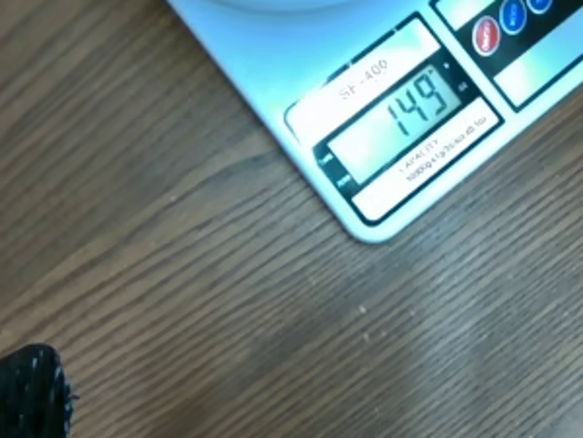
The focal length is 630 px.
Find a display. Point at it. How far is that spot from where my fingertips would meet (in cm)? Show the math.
Where the fingertips would meet: at (372, 383), depth: about 9.5 cm
Display: at (399, 119), depth: about 24.4 cm
Ahead = object depth - fingertip depth = 24.4 - 9.5 = 14.9 cm
Right of the fingertips: about 0.9 cm
Down from the fingertips: about -4.9 cm
Straight-line distance = sqrt(ahead^2 + right^2 + down^2) = sqrt(14.9^2 + 0.9^2 + (-4.9)^2) = 15.7 cm
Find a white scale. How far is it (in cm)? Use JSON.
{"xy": [399, 63], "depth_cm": 24.7}
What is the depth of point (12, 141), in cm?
25.7
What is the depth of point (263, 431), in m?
0.237
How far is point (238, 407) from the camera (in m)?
0.238
